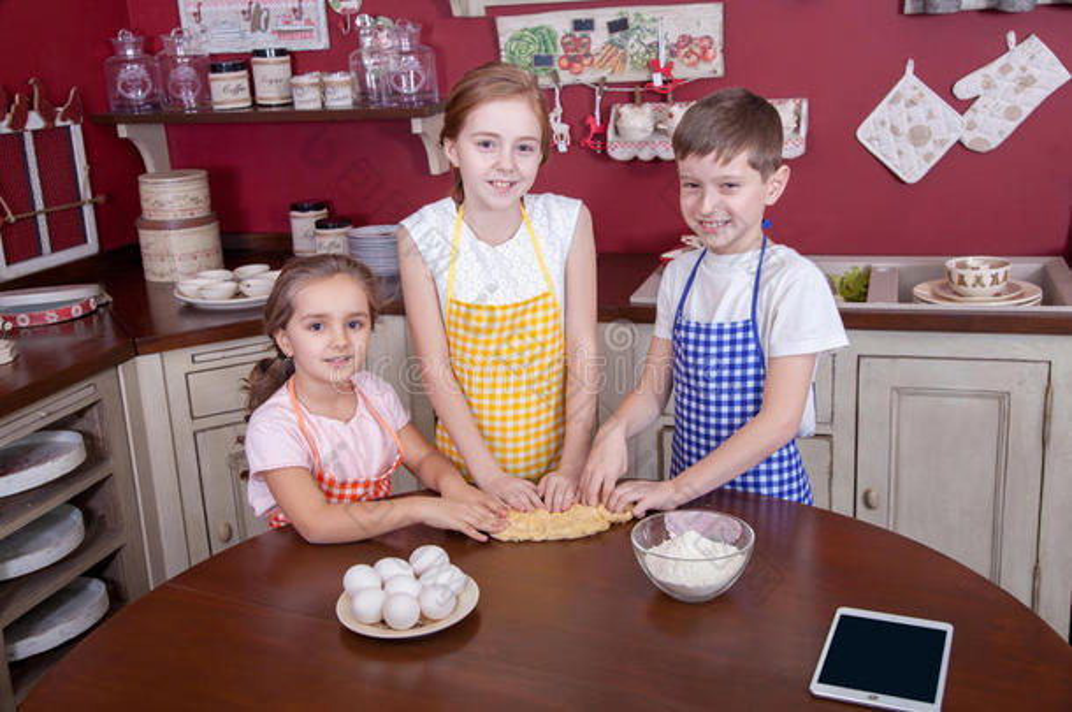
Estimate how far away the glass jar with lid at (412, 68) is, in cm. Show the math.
Edges: (407, 20), (414, 106)
Actual size ≈ 22.5 cm
Apparent size = √((414 − 407)² + (106 − 20)²) = 86 px
Focal length ≈ 1050 px
Depth = focal length × actual size ÷ apparent size = 1050 × 22.5 ÷ 86 = 274.7 cm
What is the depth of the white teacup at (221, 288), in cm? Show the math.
Edges: (200, 291), (238, 289)
Actual size ≈ 9.2 cm
Apparent size = √((238 − 200)² + (291 − 289)²) = 38 px
Depth = focal length × actual size ÷ apparent size = 1050 × 9.2 ÷ 38 = 254.2 cm
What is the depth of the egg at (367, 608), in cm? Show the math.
Edges: (368, 588), (368, 625)
Actual size ≈ 4.1 cm
Apparent size = 625 − 588 = 37 px
Depth = focal length × actual size ÷ apparent size = 1050 × 4.1 ÷ 37 = 116.4 cm
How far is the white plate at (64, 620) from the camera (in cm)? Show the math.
Edges: (7, 656), (107, 588)
Actual size ≈ 24.9 cm
Apparent size = √((107 − 7)² + (656 − 588)²) = 121 px
Depth = focal length × actual size ÷ apparent size = 1050 × 24.9 ÷ 121 = 216.1 cm
